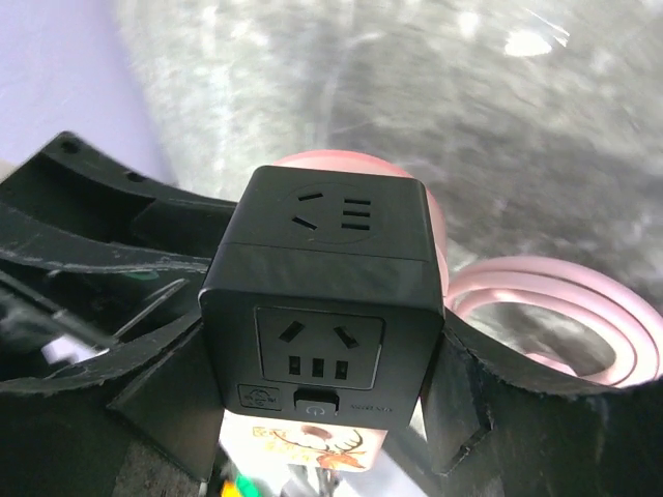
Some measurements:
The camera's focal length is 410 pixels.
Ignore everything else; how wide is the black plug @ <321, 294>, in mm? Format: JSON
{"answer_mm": 56}
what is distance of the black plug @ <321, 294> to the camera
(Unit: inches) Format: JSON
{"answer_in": 3.7}
